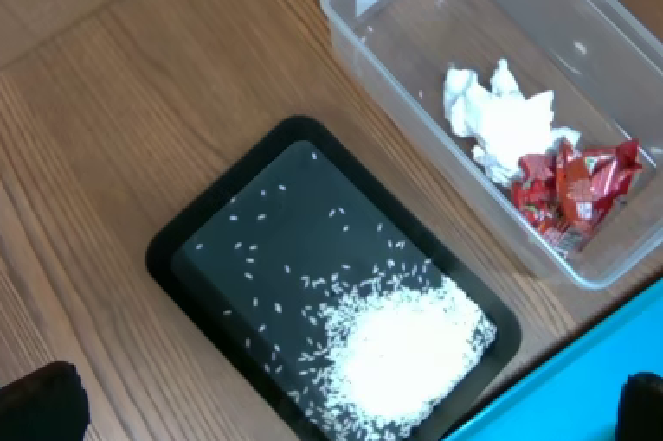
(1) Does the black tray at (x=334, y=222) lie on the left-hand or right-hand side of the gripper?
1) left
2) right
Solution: 1
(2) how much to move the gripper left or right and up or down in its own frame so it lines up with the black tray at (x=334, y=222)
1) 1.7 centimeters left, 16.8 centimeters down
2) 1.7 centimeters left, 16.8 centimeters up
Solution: 1
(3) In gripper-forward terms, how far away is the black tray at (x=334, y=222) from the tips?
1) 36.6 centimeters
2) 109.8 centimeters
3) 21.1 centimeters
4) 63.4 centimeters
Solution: 1
